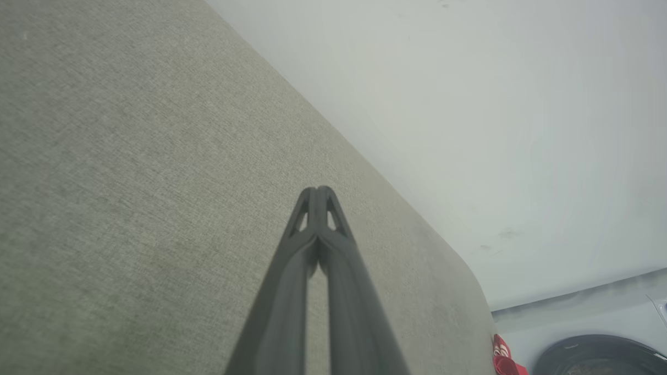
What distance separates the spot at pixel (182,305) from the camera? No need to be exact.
~6 inches.
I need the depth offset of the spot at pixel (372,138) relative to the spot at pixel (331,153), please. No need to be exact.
~11 inches.
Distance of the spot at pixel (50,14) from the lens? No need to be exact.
~7 inches.
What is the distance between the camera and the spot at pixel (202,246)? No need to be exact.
~7 inches.
